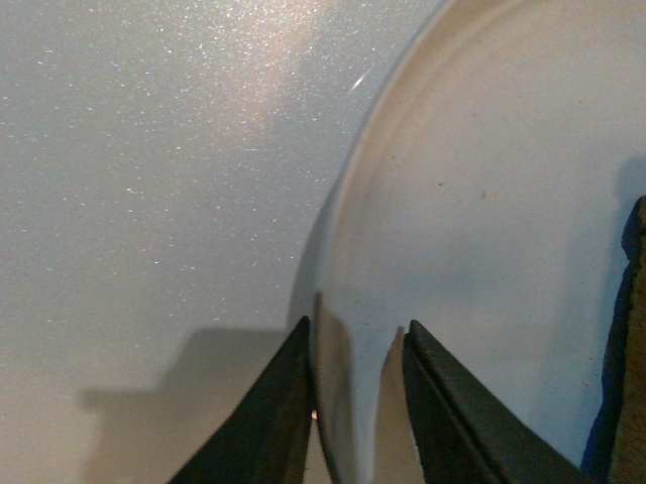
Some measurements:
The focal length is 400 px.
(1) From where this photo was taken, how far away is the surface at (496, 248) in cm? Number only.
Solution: 11.1
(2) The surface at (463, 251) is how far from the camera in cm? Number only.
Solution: 10.9
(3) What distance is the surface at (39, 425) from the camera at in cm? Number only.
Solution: 9.8
